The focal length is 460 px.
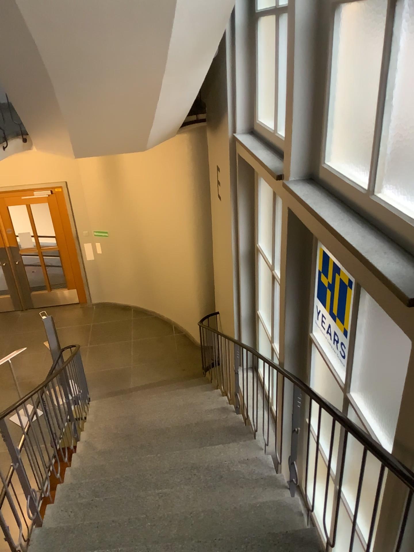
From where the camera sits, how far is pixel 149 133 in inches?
177

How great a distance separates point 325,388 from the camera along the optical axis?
303 centimetres

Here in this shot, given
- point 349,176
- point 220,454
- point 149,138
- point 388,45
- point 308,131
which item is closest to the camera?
point 388,45

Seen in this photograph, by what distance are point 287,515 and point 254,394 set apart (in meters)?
1.40

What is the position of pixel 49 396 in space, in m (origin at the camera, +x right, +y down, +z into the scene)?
(-1.19, 0.97, 3.47)

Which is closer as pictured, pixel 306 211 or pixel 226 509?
pixel 306 211

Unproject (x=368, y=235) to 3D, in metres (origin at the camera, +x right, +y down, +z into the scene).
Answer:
(0.75, -0.16, 2.11)

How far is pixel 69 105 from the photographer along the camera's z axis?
3.43m

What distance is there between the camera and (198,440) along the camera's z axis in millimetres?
4055

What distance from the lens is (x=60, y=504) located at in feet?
9.95

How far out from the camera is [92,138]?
14.1 feet

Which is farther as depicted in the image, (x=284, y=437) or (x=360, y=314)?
(x=284, y=437)

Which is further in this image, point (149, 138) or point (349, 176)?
point (149, 138)

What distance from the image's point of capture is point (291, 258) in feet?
10.8

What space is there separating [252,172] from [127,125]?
126 centimetres

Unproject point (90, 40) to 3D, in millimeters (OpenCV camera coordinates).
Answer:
(-655, -1299, 2588)

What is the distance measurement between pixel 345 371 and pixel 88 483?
2.03 metres

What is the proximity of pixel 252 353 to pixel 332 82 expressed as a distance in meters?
2.41

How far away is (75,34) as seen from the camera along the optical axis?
2502mm

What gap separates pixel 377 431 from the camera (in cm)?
245

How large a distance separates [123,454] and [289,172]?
2664mm

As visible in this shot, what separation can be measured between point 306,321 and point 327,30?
1887mm

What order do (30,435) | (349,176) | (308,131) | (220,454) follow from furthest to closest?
(220,454) → (30,435) → (308,131) → (349,176)
